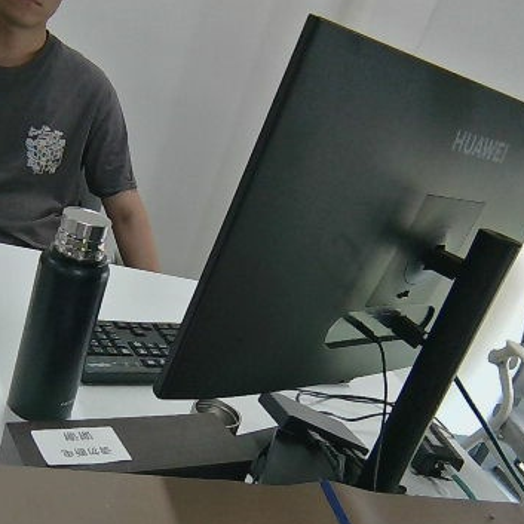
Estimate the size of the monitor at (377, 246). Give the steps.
True size ≈ 31.2 cm
Edges: (321, 382), (450, 73)
Size in pixels = sqrt((450 - 321)^2 + (382 - 73)^2) = 335 px
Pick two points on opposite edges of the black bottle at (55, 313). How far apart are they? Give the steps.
True size ≈ 6.6 cm
Edges: (29, 307), (94, 323)
Size in pixels = sqrt((94 - 29)^2 + (323 - 307)^2) = 67 px
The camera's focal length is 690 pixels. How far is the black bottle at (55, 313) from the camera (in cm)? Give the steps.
Distance from the camera = focal length * true size / size in pixels = 690 * 6.6 / 67 = 68.0 cm
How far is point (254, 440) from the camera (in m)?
0.815
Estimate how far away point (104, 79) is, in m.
1.404
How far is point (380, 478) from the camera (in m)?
0.717
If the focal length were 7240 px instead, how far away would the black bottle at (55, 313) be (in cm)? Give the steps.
Distance from the camera = focal length * true size / size in pixels = 7240 * 6.6 / 67 = 713.2 cm
